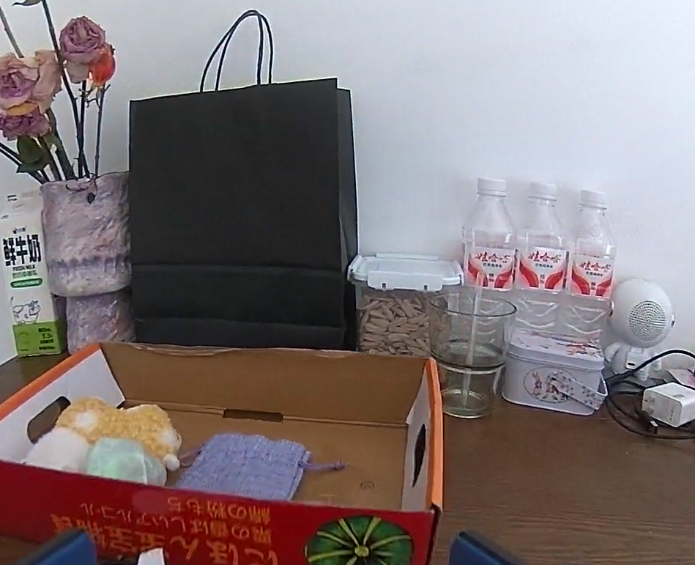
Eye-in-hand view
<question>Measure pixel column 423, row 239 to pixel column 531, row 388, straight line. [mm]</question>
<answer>225 mm</answer>
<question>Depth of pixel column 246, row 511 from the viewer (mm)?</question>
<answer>265 mm</answer>
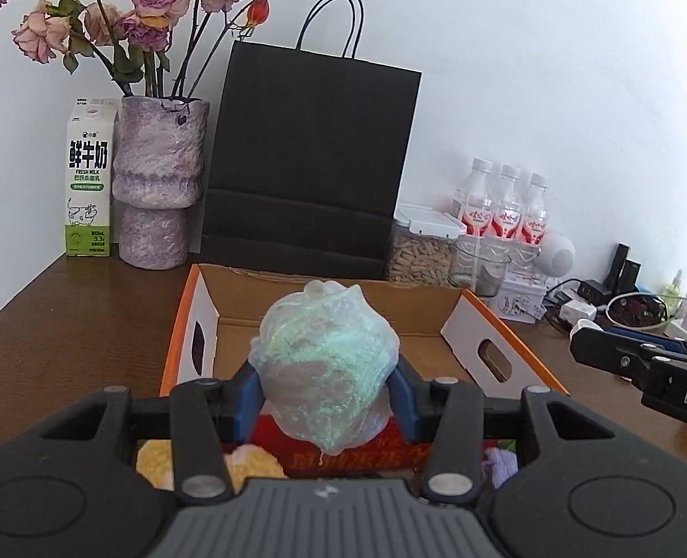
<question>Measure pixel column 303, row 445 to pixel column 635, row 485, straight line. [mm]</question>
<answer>248 mm</answer>
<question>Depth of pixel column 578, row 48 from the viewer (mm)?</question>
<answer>608 mm</answer>
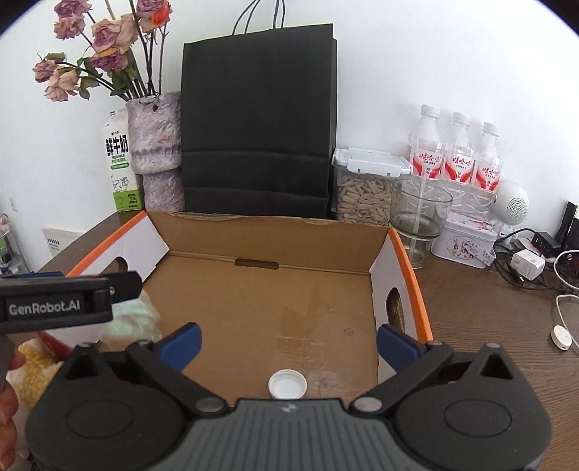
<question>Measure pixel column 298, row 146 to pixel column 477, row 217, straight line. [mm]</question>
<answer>319 mm</answer>
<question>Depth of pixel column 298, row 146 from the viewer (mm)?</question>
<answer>363 mm</answer>
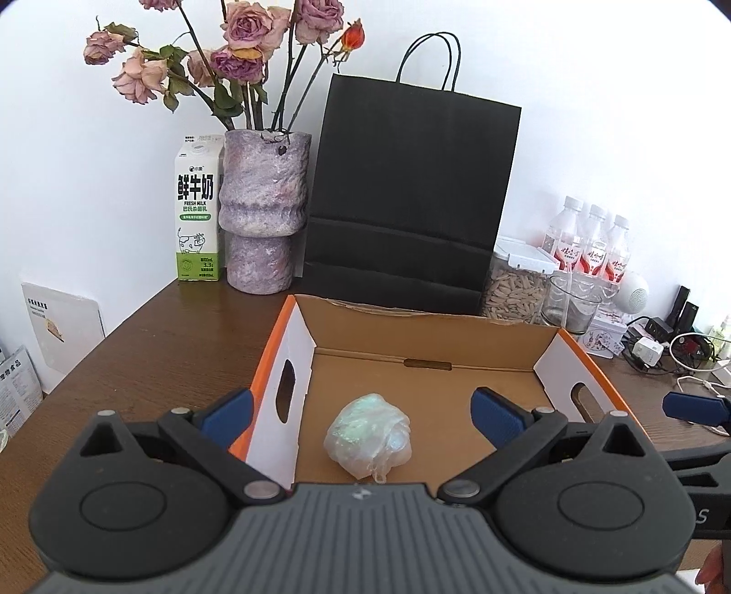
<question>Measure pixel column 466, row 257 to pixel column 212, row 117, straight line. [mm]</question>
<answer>480 mm</answer>
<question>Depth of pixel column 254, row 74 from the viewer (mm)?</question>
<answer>308 mm</answer>
